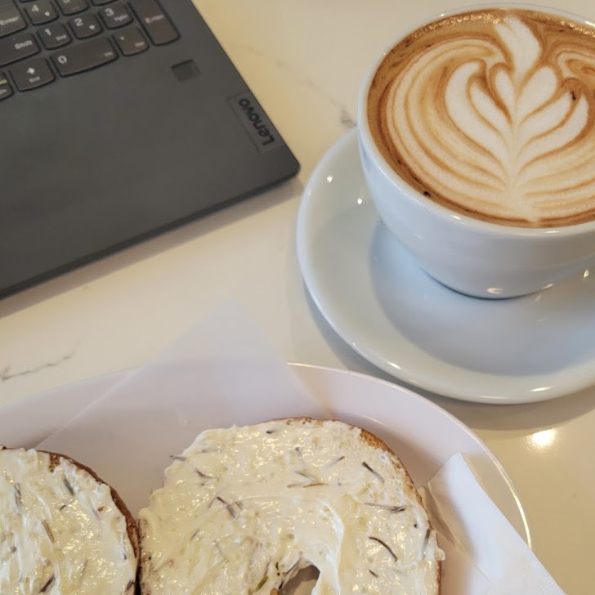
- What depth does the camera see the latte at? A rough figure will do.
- 366 mm.
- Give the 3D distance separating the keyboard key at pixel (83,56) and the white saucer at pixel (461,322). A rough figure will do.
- 209 mm.
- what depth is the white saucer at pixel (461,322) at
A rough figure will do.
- 394 mm.
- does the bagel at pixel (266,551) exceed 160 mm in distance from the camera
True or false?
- True.
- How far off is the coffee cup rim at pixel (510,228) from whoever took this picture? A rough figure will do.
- 333 mm.
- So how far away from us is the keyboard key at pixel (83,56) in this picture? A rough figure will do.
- 439 mm.
